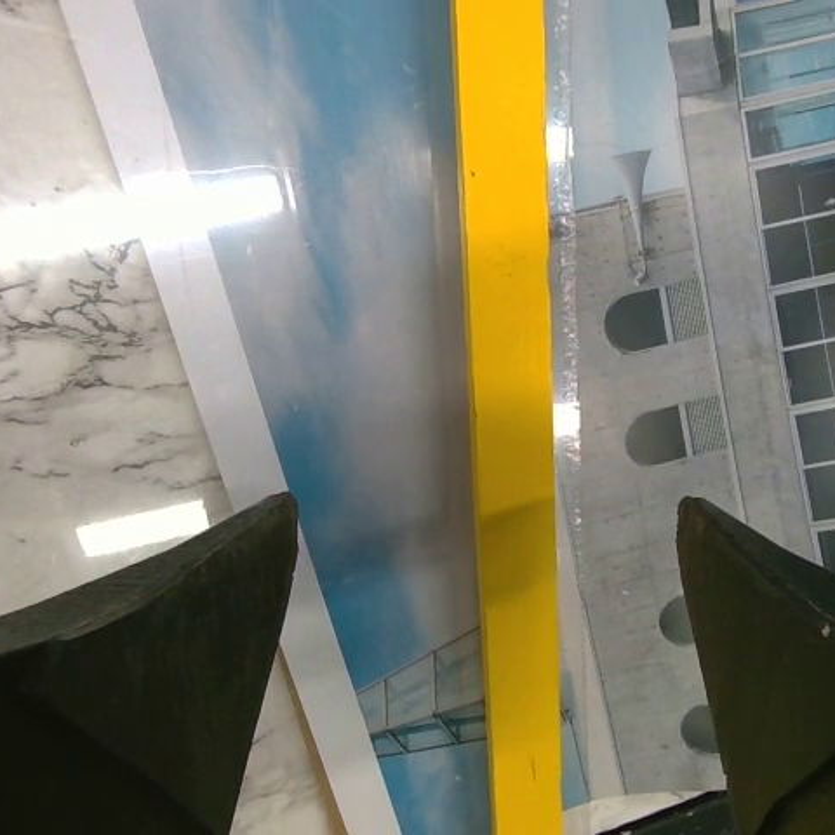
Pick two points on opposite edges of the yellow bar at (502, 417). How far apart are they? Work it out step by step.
Physical size ≈ 2.0 cm
Opposite edges: (473, 418), (551, 416)
Size in pixels = √((551 − 473)² + (418 − 416)²) = 78 px
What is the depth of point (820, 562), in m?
0.23
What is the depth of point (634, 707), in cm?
22.8
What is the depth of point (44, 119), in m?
0.15
